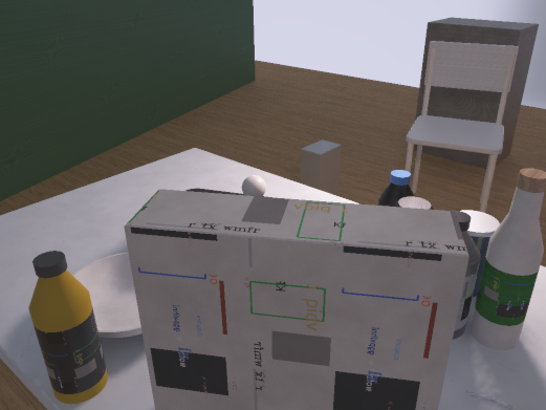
1. Camera-to-spot at pixel x=87, y=391 range? Tell me briefly.
Approximately 21.6 in.
2. Check which of the bottle @ x=66, y=330 and the spot at pixel x=181, y=173 is farther from the camera. Answer in a sentence.
That's the spot at pixel x=181, y=173.
3. Give the depth of the ball @ x=254, y=186 relative to the camera. Tell me briefly.
Around 32.8 in.
4. How distant is the ball @ x=254, y=186 from the bottle @ x=66, y=330? Tell me briefly.
About 16.0 in.
5. Depth order question: does the spot at pixel x=431, y=64 come after the spot at pixel x=199, y=293 going away from the camera? (Y/N)
Y
6. The spot at pixel x=419, y=375 or the spot at pixel x=40, y=383, which one's closer? Answer in a sentence.
The spot at pixel x=419, y=375 sits closer.
7. Checking: how far is the spot at pixel x=87, y=391 from the spot at pixel x=419, y=375? Tell me briefly.
Around 15.9 in, point to point.
8. Find the distance between the spot at pixel x=187, y=258 and the camera. Tell me briefly.
Close to 11.3 in.
